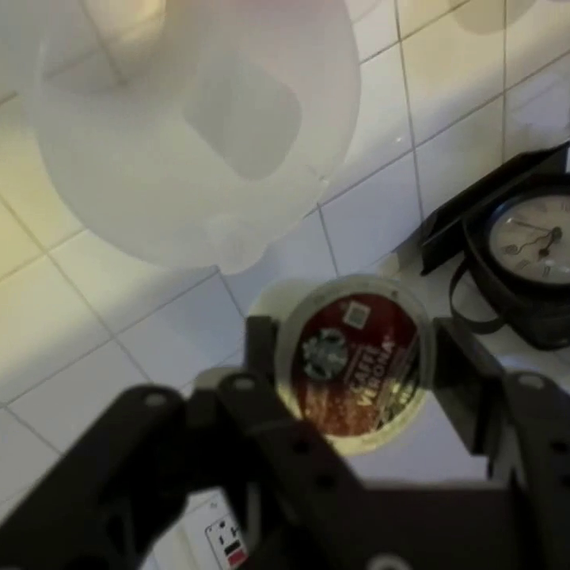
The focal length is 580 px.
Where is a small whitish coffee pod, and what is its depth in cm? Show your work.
Position in the image: (355, 339)
Edges: (329, 283), (383, 445)
Size in the image = sqrt((383 - 329)^2 + (445 - 283)^2) = 171 px
Physical size: about 4.8 cm
Distance = focal length * physical size / size in the image = 580 * 4.8 / 171 = 16.3 cm
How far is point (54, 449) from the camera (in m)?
0.571
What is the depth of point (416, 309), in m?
0.158
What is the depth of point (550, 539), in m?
0.074
